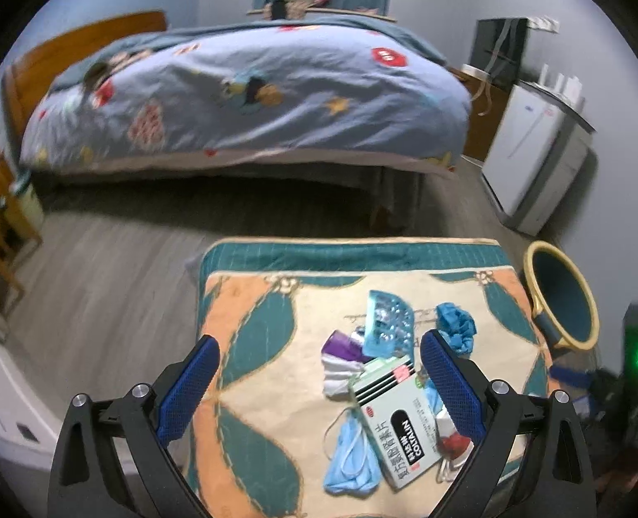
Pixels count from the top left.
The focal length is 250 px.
From the camera, how far is point (360,424) (centimetres)? about 19.7 centimeters
How far is it from point (360,424) over to point (186,458) (centimetres)? about 39.3 centimeters
Need depth of point (444,235) from the camera. Answer in centimetres. about 76.1 centimeters
